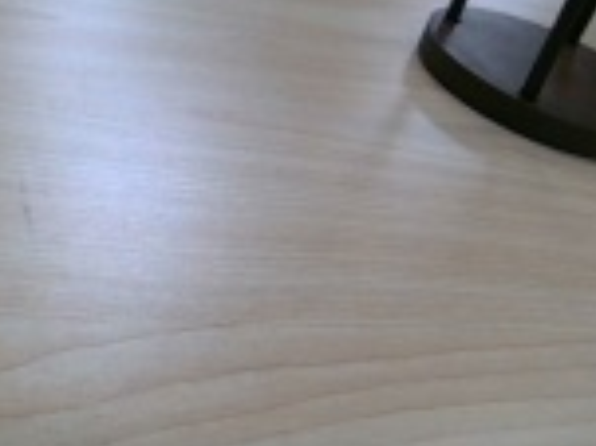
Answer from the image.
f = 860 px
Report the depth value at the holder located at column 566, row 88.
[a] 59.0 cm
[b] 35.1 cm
b
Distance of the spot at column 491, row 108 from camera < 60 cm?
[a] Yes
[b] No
a
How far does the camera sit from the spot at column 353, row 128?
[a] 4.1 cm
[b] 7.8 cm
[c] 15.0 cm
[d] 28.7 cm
d
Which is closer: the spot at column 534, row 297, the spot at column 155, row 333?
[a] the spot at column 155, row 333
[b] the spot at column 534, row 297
a
